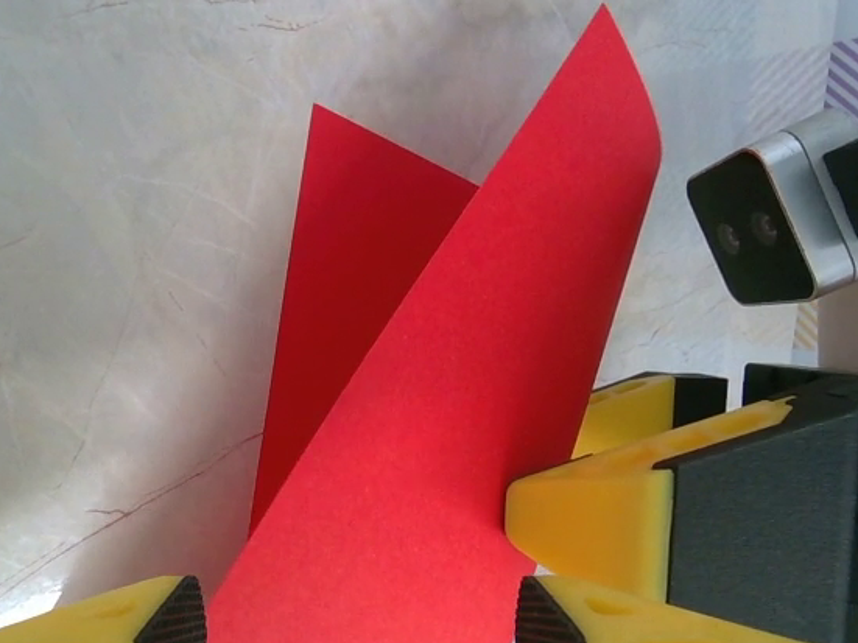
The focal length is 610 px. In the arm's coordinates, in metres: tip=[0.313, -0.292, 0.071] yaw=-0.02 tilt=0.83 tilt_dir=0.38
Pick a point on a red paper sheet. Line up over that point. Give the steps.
Red paper sheet: pixel (360, 614)
Going straight down, the gripper lands at: (248, 550)
Error right in the picture ≈ 0.021 m
Error up in the picture ≈ -0.019 m
Picture right, in the arm's axes = (cos(yaw), sin(yaw)) = (cos(-0.02), sin(-0.02)) = (1.000, -0.020)
Picture up, in the arm's axes = (-sin(yaw), cos(yaw)) = (0.020, 1.000)
Move = error right * picture right + error up * picture up = 0.021 * (1.000, -0.020) + (-0.019) * (0.020, 1.000) = (0.021, -0.019) m
New position = tip + move = (0.313, -0.292) + (0.021, -0.019) = (0.334, -0.311) m
Length of the move = sqrt(0.021^2 + (-0.019)^2) = 0.028 m
Lined up before the move (within 0.02 m)? 0.028 >= 0.02, so no
